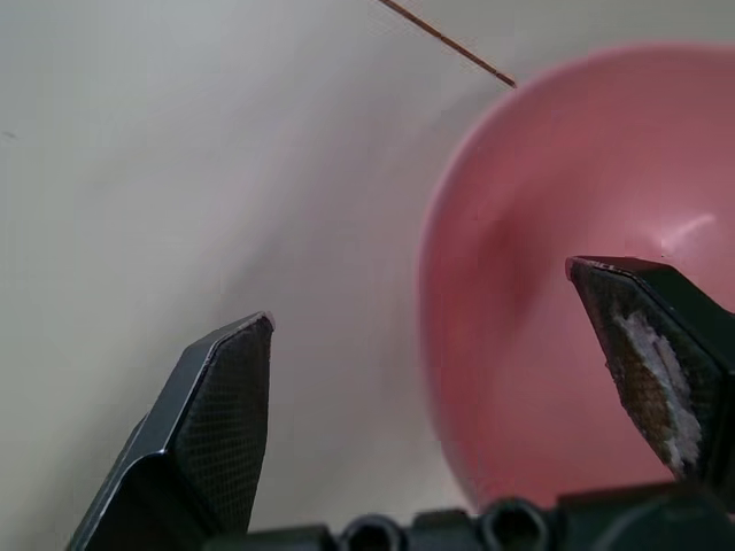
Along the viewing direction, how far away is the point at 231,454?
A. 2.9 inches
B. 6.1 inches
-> A
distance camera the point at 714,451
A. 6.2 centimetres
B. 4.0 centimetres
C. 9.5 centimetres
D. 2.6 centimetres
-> A
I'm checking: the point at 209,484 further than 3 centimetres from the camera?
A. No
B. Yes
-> B
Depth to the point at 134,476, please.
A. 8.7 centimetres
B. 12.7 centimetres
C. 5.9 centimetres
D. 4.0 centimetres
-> C
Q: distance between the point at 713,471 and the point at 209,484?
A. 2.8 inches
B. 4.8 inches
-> A
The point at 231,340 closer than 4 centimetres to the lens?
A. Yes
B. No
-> B
